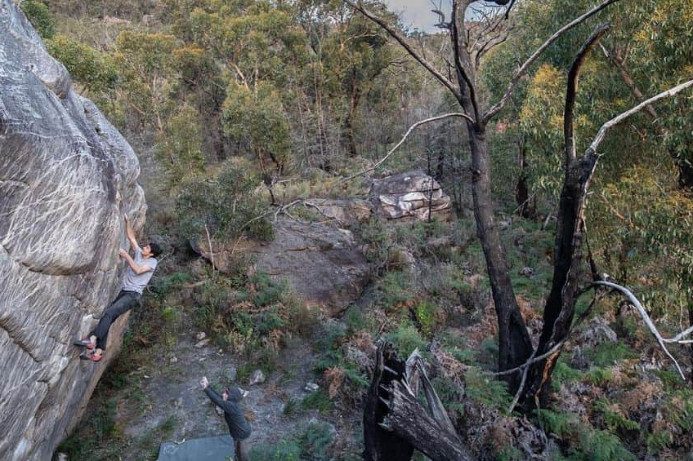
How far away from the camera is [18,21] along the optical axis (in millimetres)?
4021

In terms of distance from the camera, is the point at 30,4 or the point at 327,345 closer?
the point at 327,345

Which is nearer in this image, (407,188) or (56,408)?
(56,408)

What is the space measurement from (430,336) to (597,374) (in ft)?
9.66

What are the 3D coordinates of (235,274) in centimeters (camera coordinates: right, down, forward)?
(-260, 103, 1024)

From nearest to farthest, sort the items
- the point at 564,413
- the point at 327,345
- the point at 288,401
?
1. the point at 564,413
2. the point at 288,401
3. the point at 327,345

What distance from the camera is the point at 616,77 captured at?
22.7 feet

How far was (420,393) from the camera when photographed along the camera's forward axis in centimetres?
552

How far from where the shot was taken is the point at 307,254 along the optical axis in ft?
37.3

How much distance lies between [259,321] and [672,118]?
7298mm

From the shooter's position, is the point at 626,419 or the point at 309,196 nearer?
the point at 626,419

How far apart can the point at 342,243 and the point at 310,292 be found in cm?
229

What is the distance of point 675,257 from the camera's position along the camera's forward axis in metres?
5.89

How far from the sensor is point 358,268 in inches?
446

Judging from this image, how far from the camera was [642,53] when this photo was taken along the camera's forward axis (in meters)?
6.17

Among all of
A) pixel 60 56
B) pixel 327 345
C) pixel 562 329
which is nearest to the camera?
pixel 562 329

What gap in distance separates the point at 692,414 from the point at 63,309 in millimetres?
7637

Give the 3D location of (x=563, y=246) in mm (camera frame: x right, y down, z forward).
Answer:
(2058, 145, 4306)

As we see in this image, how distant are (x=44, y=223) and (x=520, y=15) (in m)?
12.5

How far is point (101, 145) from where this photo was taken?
4554 mm

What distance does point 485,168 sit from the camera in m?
5.83

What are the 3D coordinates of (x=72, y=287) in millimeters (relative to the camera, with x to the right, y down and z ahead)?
(-2645, 551, 4142)

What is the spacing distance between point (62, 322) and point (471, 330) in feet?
23.1
